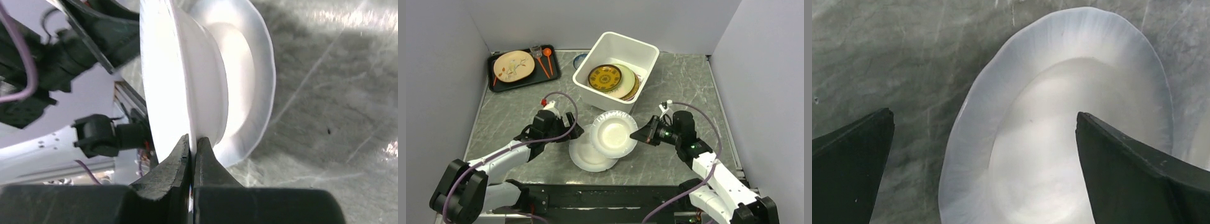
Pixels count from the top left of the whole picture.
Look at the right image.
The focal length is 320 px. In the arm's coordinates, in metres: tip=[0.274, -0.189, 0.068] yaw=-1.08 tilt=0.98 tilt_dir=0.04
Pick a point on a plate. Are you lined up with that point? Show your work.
Plate: at (1063, 143)
Going straight down, the gripper lands at: (967, 113)
Offset right in the image ≈ 0.101 m
Offset up in the image ≈ -0.034 m
Image right, in the arm's axes = (cos(yaw), sin(yaw)) = (cos(-1.08), sin(-1.08)) = (0.471, -0.882)
Image up, in the arm's axes = (-sin(yaw), cos(yaw)) = (0.882, 0.471)
Move = offset right × image right + offset up × image up = 0.101 × (0.471, -0.882) + (-0.034) × (0.882, 0.471) = (0.018, -0.105) m
New position = tip + move = (0.274, -0.189) + (0.018, -0.105) = (0.292, -0.294) m
Distance to move = √(0.018² + (-0.105)²) = 0.107 m
Lined up (within 0.02 m)? 0.107 ≥ 0.02, so no
